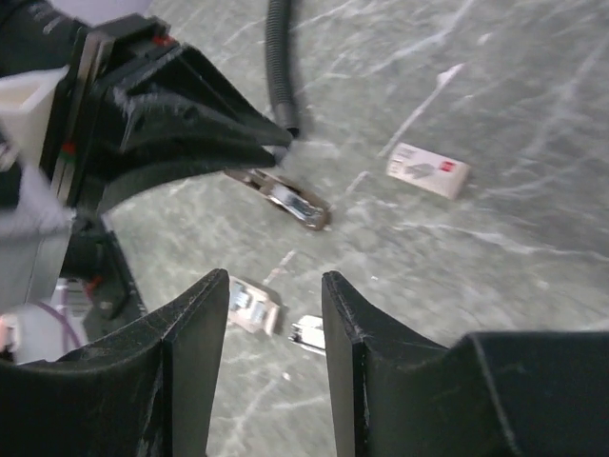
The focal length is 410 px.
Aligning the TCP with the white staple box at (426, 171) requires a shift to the right.
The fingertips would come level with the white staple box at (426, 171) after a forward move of 152 millimeters.
